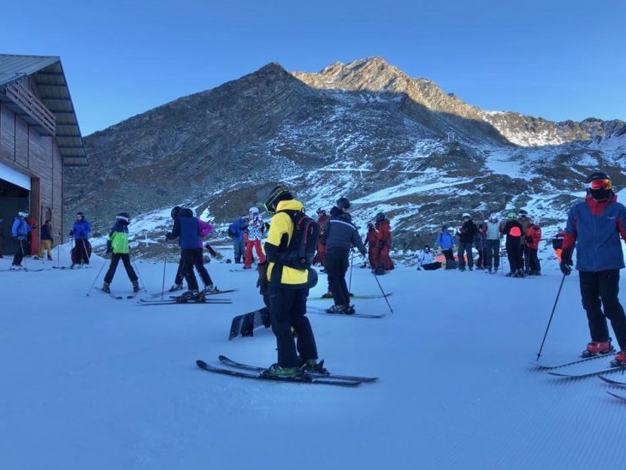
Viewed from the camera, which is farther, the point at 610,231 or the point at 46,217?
the point at 46,217

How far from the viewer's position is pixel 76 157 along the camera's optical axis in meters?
30.5

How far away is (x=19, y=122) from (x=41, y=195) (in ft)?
12.5

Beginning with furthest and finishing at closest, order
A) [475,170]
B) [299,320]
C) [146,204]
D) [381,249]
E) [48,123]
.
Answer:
[146,204]
[475,170]
[48,123]
[381,249]
[299,320]

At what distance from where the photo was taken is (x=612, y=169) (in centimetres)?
6979

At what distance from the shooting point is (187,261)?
1022 centimetres

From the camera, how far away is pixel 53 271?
15205 mm

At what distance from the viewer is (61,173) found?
29.4 metres

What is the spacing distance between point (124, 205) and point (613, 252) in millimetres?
76471

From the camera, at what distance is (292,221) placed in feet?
15.6

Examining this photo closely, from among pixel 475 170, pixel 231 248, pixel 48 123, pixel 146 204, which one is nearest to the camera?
pixel 48 123

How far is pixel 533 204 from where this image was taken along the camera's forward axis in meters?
38.5

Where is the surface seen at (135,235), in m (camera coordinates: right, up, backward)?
(-17.74, 0.00, -54.57)

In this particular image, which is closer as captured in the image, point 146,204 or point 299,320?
point 299,320

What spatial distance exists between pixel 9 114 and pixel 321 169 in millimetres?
54751

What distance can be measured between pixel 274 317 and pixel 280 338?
0.63ft

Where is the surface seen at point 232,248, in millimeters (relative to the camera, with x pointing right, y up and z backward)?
(-5426, -922, -36734)

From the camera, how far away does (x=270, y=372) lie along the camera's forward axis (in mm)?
4682

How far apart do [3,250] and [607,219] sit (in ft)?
89.8

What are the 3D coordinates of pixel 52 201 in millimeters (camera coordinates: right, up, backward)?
(-13126, 1680, -27471)

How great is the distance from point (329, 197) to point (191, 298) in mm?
52511

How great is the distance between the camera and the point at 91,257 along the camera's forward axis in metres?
19.8

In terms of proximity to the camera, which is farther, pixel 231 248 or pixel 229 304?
pixel 231 248
